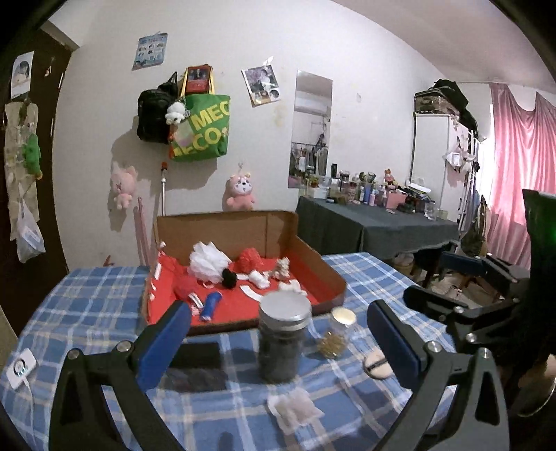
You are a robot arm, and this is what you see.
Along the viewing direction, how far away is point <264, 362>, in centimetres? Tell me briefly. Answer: 23.4 centimeters.
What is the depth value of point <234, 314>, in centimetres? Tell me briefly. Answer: Approximately 37.2 centimeters.
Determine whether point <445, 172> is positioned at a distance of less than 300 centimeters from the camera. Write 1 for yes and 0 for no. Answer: 1
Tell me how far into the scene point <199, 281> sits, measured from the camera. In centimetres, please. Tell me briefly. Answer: About 45.8 centimeters.
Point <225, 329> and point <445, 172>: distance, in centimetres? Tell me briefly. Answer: approx 202.0 centimeters
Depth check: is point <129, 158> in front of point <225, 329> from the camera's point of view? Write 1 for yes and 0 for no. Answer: 0
